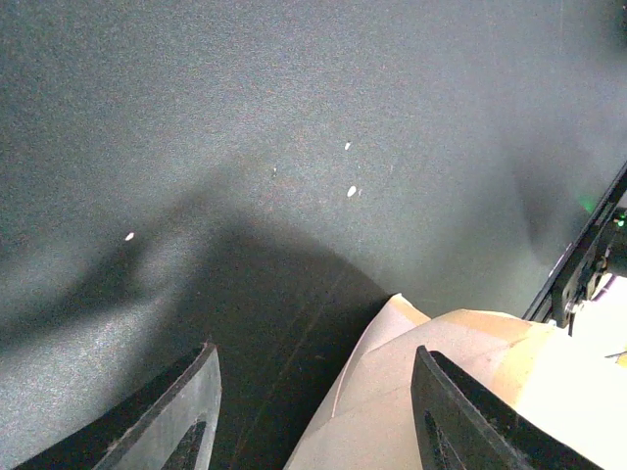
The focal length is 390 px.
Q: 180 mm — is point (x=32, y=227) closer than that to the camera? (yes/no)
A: yes
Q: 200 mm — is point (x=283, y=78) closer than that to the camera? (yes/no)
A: yes
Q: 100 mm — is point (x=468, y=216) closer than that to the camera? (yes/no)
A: no
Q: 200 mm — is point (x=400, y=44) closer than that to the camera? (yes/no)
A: yes
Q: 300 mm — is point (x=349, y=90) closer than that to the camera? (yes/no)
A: yes
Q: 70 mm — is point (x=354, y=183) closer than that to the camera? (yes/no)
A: no
